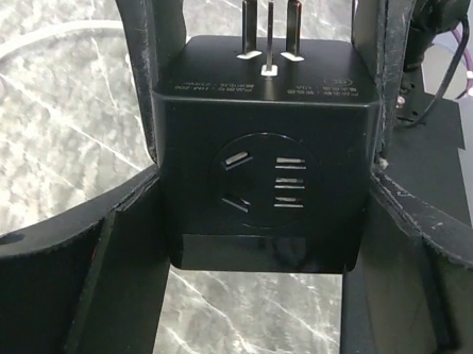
(1) Looking at the picture, what's the actual width of the black cube socket seen at column 264, row 156 (centimeters)? Leave out the unit.
Solution: 5.7
(2) What's the range from the camera to the black cube socket seen at column 264, row 156 (centimeters)? Leave out the unit.
Solution: 10.9
